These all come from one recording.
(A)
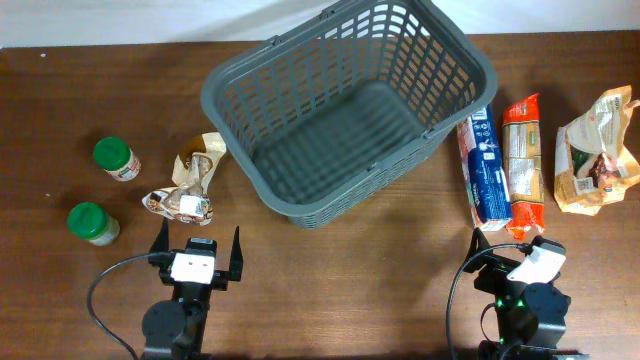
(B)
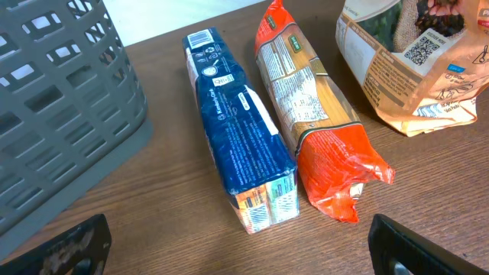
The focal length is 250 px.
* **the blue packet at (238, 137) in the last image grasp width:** 6 centimetres.
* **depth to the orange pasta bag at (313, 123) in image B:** 23 centimetres.
